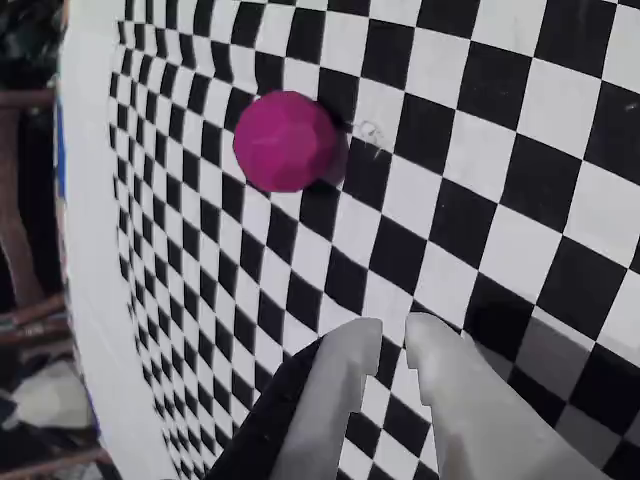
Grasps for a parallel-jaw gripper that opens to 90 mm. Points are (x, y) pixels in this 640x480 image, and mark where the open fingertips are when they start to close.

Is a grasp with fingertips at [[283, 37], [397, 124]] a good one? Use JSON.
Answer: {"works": false, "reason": "slips"}

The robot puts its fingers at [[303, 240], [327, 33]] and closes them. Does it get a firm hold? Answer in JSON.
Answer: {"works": true}

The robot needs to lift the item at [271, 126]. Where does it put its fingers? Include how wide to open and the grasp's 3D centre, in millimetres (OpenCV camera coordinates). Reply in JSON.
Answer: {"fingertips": [[304, 60], [318, 221]], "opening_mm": 56, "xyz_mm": [-16, -33, 183]}

